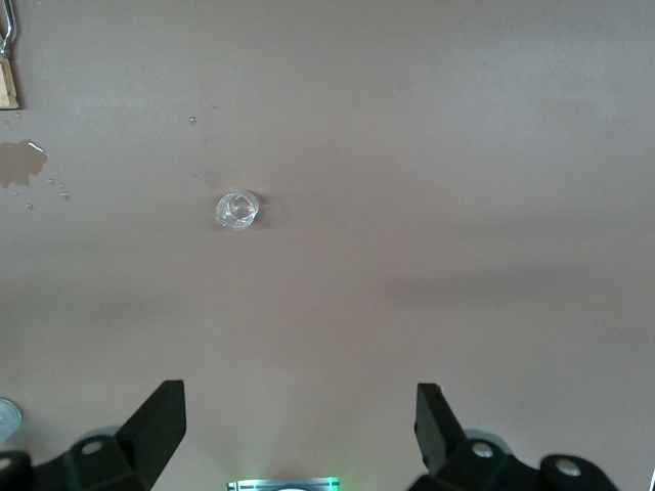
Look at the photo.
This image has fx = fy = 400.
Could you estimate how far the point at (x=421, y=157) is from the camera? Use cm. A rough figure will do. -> approximately 56 cm
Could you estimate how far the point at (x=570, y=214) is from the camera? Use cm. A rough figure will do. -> approximately 59 cm
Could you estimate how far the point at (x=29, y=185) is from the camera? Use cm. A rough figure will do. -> approximately 56 cm
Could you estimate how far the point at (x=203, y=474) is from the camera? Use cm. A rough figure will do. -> approximately 69 cm
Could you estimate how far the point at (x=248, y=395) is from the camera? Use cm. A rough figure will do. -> approximately 65 cm
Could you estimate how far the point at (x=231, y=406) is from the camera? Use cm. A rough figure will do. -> approximately 66 cm
